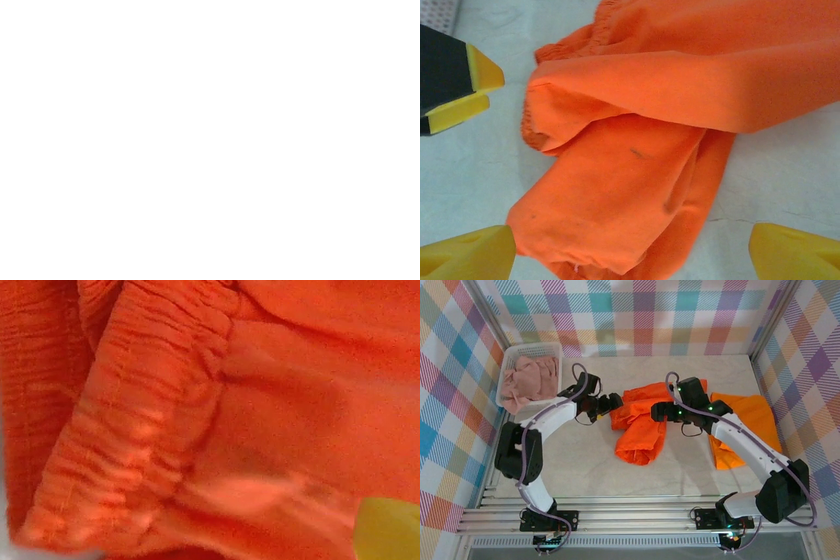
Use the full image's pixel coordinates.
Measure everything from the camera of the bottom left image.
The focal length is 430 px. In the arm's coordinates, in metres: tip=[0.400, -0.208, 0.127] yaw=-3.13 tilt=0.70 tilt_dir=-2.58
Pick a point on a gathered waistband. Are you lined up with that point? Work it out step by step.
Gathered waistband: pixel (187, 313)
Spot straight below the gripper: (64, 456)
Gap right in the image ≈ 0.042 m
Gap up in the image ≈ 0.044 m
Image right, in the arm's axes = (cos(yaw), sin(yaw)) = (cos(-3.13), sin(-3.13)) = (-1.000, -0.012)
Image up, in the arm's axes = (-sin(yaw), cos(yaw)) = (0.012, -1.000)
Move = gap right × image right + gap up × image up = 0.042 × (-1.000, -0.012) + 0.044 × (0.012, -1.000) = (-0.041, -0.045) m
New position = tip + move = (0.400, -0.208) + (-0.041, -0.045) = (0.359, -0.253) m
Length of the move = √((-0.041)² + (-0.045)²) = 0.061 m
Lined up (within 0.02 m)? 0.061 ≥ 0.02, so no
